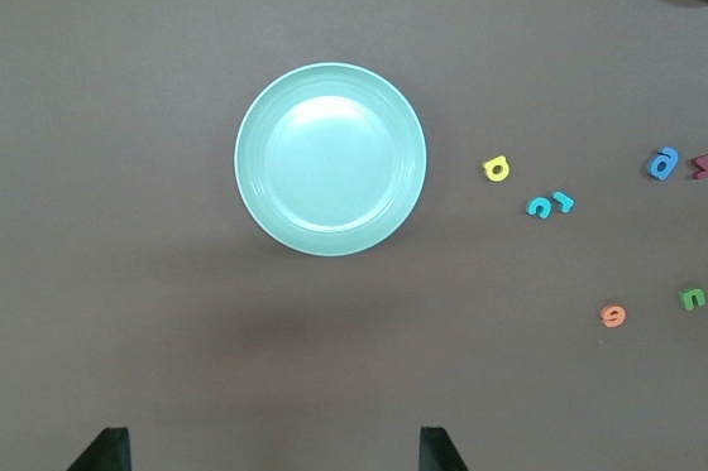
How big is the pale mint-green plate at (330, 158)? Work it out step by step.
Real size ~ 19.7 cm
Edge pixels: (329, 63), (329, 255)
Size in the image = 255 - 63 = 192 px
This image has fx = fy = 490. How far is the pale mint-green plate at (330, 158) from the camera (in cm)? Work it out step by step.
Depth = focal length * real size / size in the image = 490 * 19.7 / 192 = 50.3 cm
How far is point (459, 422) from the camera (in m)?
0.605
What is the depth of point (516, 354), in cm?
58.7
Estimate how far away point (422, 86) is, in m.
0.515
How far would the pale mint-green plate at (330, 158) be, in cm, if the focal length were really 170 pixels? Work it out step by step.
Depth = focal length * real size / size in the image = 170 * 19.7 / 192 = 17.4 cm
